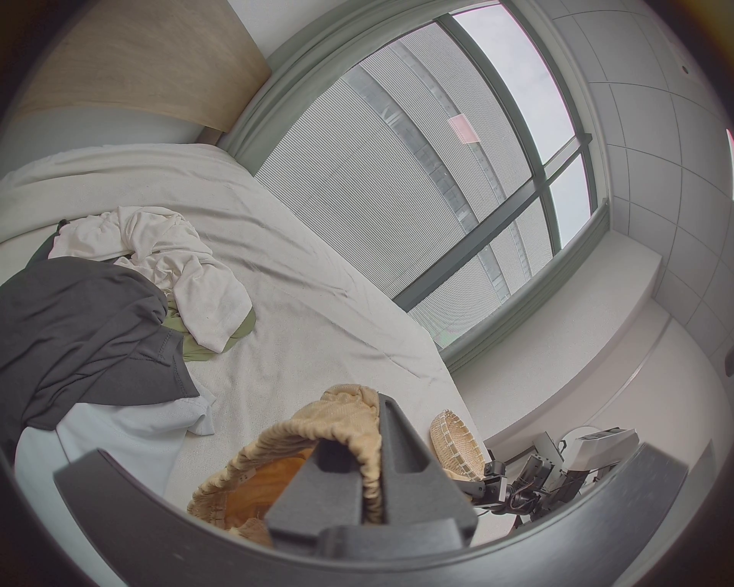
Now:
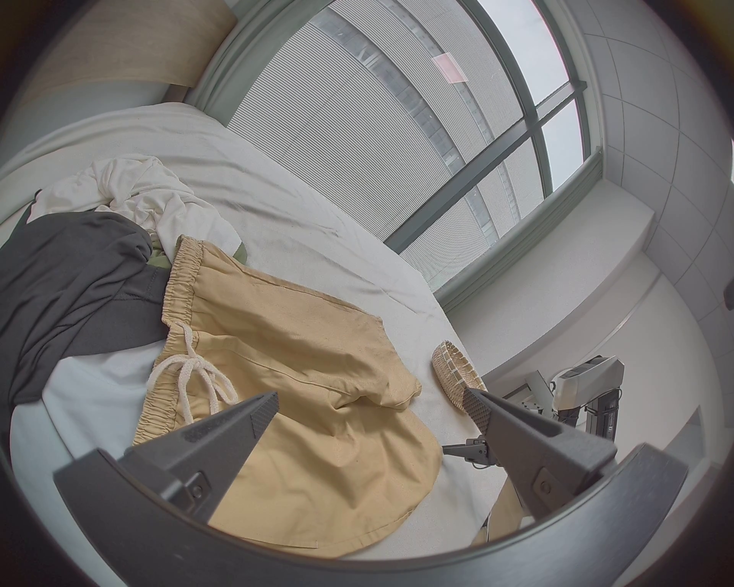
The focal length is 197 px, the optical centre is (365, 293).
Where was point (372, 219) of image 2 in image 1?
[383, 274]
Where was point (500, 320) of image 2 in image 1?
[510, 380]
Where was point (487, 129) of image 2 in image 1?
[498, 186]
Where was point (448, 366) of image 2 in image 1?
[444, 438]
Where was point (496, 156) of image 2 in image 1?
[508, 215]
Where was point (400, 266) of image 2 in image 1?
[407, 326]
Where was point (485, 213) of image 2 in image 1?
[496, 268]
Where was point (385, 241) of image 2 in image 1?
[395, 298]
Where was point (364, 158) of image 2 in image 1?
[380, 218]
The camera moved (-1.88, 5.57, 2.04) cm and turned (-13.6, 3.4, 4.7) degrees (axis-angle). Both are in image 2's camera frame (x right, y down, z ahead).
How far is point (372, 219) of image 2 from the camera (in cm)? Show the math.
Match in image 1: (383, 274)
Lens distortion: small
Corrected for the turn = (383, 274) rotated by (13.6, -3.4, -4.7) degrees = (368, 224)
Shift in y = 224 - 219 = 5 px, too small to triangulate
Depth ≈ 134.8 cm
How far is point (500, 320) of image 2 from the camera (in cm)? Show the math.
Match in image 1: (510, 380)
Lens distortion: too large to triangulate
Depth ≈ 165.3 cm
